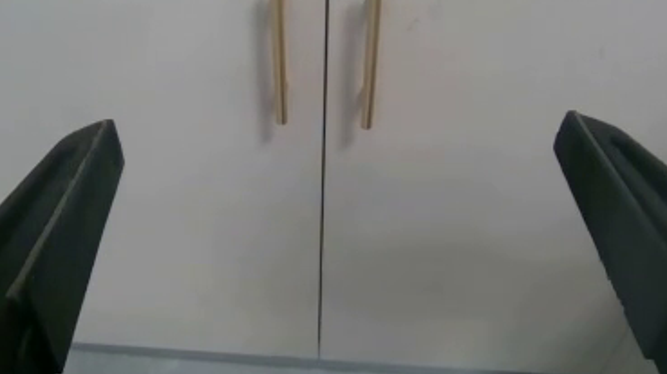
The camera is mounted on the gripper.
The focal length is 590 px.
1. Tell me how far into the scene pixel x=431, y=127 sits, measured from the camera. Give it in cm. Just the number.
56.8
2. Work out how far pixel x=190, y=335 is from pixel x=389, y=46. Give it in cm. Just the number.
51.9
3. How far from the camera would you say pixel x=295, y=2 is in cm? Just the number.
48.4
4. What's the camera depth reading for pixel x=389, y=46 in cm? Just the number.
50.9
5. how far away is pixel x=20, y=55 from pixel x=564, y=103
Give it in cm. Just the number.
50.4
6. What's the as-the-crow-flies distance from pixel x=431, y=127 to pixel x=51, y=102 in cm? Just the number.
37.2
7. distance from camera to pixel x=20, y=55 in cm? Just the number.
52.6
